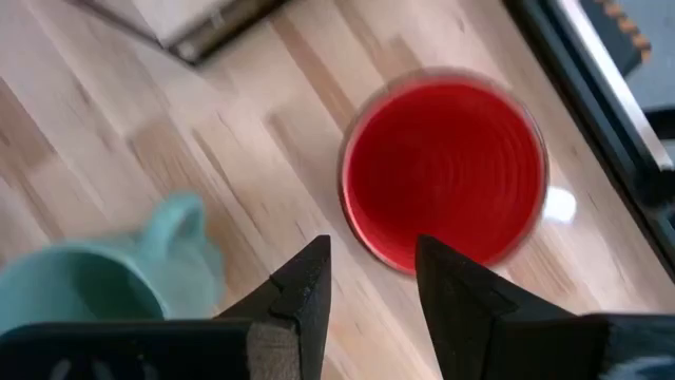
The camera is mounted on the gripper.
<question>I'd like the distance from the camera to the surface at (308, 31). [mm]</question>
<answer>236 mm</answer>
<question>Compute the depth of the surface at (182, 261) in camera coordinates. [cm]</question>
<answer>18.6 cm</answer>
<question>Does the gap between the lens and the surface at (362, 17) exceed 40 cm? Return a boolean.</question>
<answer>false</answer>
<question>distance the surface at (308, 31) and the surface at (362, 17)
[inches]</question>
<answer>1.5 in</answer>
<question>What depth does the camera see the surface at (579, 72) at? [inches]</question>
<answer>8.8 in</answer>
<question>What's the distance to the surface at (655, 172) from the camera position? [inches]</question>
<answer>8.9 in</answer>
